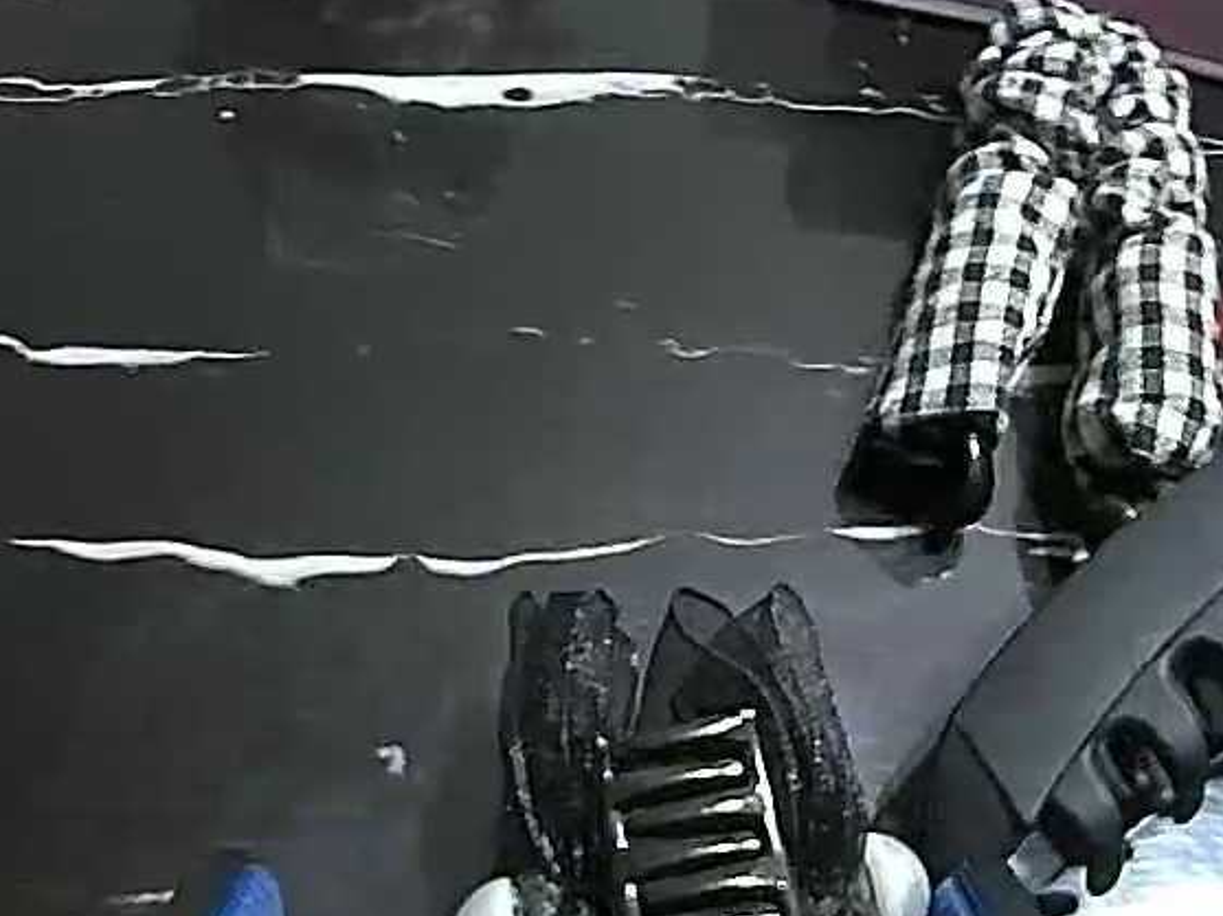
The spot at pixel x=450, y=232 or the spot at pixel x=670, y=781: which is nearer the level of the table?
The spot at pixel x=450, y=232
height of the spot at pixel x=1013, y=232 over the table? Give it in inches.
0.8 inches
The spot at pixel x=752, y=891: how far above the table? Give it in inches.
1.2 inches
